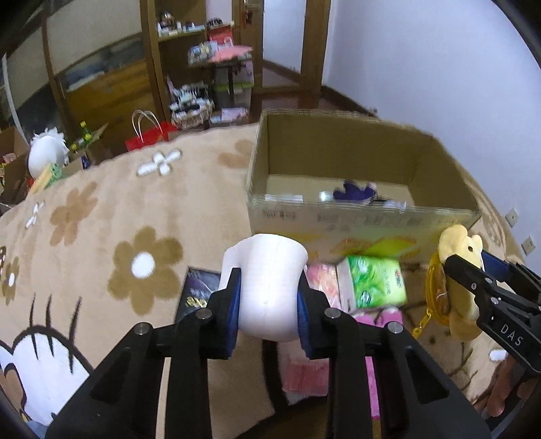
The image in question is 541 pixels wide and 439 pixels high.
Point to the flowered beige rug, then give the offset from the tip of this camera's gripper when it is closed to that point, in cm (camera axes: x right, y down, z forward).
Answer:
(101, 216), offset (-27.3, -4.1, 13.4)

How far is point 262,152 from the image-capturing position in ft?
0.697

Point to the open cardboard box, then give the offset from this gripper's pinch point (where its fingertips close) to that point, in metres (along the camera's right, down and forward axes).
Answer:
[338,220], offset (0.052, -0.035, 0.017)

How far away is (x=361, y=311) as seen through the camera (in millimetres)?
165

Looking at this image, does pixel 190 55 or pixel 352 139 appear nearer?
pixel 352 139

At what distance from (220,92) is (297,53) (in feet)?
3.252

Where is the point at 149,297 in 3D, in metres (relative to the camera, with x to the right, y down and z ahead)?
(-0.134, 0.087, 0.197)

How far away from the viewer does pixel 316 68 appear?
166.2 cm

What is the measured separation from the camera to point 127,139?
112.2 cm

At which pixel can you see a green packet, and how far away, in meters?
(372,284), 0.171 meters

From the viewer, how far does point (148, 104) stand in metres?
1.009

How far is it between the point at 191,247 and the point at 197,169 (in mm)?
149

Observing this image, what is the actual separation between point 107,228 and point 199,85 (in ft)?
4.232

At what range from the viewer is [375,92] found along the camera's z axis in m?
1.289

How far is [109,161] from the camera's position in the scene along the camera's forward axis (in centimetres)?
36.1

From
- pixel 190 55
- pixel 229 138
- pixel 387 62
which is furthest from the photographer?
pixel 387 62

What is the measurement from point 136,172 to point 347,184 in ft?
1.200

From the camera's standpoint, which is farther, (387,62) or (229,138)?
(387,62)

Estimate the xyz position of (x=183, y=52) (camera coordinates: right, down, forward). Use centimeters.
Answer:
(-54.7, -108.8, 94.1)

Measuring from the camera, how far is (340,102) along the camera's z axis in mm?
1718
